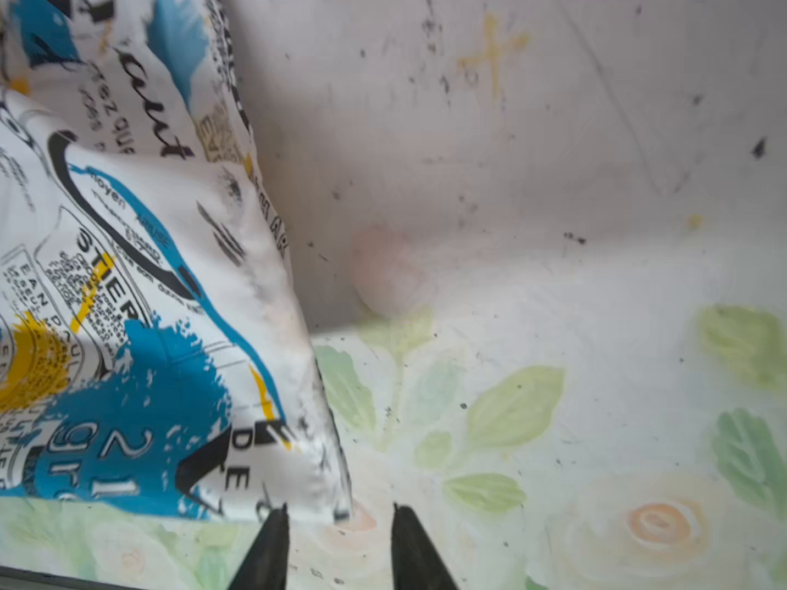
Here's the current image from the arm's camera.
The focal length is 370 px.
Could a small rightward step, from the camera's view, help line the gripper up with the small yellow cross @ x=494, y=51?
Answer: Yes.
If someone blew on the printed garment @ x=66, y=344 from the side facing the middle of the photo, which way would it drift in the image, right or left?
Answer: Left.
